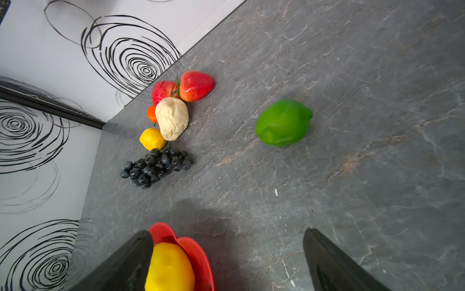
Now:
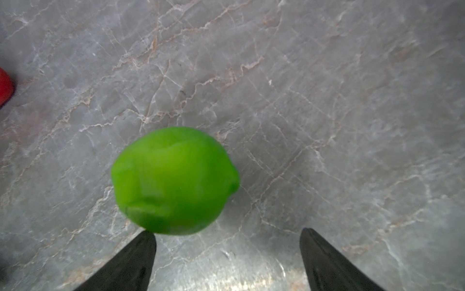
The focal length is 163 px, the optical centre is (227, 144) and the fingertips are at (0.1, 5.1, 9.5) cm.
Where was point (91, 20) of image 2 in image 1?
[249, 53]
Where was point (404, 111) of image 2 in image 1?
[435, 55]
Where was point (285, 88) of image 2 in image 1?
[347, 60]
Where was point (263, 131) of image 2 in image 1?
[332, 82]
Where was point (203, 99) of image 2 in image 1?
[299, 73]
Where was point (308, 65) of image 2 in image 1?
[363, 46]
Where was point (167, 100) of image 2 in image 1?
[280, 78]
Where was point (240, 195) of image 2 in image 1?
[315, 115]
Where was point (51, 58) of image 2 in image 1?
[230, 72]
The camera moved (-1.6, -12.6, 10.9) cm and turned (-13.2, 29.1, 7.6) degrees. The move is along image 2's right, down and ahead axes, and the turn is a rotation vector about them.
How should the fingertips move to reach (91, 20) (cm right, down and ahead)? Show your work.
Match in image 1: (249, 53)
Lens distortion: small, but non-square pixels can throw off triangulation
Depth ≈ 13.4 cm
Right of the camera ≈ -11.3 cm
Down from the camera ≈ -9.6 cm
From the fingertips = (right, down, depth) - fingertips = (-11.3, -9.6, 13.4) - (0.1, 5.1, 9.5) = (-11.4, -14.7, 3.9) cm
Would closing now pinch that exact spot? no
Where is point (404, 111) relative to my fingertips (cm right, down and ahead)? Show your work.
Match in image 1: (435, 55)
Lens distortion: small
Corrected for the turn = (435, 55) rotated by (13.2, -29.1, -7.6) degrees = (298, 26)
Disparity in x = 298 - 404 = -106 px
Pixels from centre = 298 - 227 = 71 px
Depth = (focal length * move right - pixels from centre * move ahead) / disparity = (163 * (-1.6) - 71 * 10.9) / (-106) = (-260.8 - 773.9) / (-106) = -1034.7 / (-106) = 9.8 cm
Right of the camera = (x - centre x) * depth / focal length = (404 - 227) * 9.8 / 163 = 10.6 cm
Down from the camera = (y - centre y) * depth / focal length = (111 - 144) * 9.8 / 163 = -2.0 cm
From the fingertips = (right, down, depth) - fingertips = (10.6, -2.0, 9.8) - (0.1, 5.1, 9.5) = (10.5, -7.1, 0.3) cm
Would closing now pinch that exact spot? no
